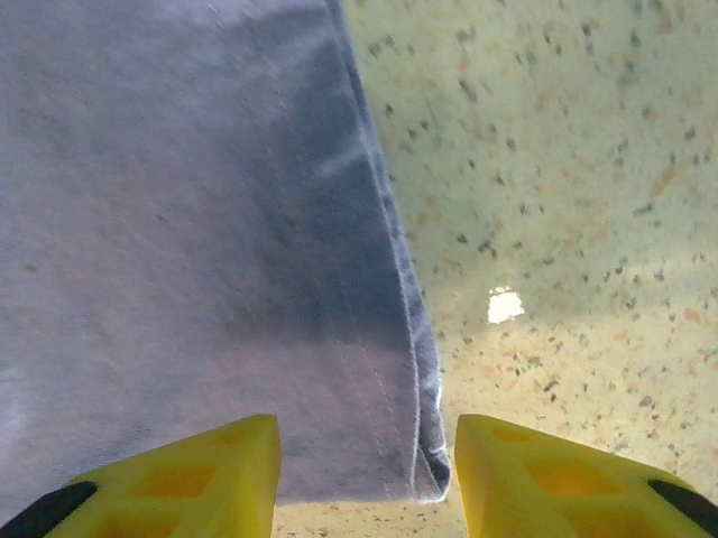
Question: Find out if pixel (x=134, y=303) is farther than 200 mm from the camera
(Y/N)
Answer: N

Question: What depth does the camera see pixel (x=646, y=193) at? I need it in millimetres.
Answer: 100

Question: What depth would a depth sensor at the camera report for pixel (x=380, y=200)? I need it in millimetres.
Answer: 102

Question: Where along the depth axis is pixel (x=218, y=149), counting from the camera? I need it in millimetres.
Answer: 99

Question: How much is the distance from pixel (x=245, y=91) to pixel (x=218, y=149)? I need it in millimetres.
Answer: 14

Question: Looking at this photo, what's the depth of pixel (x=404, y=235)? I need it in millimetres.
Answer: 105

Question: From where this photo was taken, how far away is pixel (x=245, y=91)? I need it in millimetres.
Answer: 95

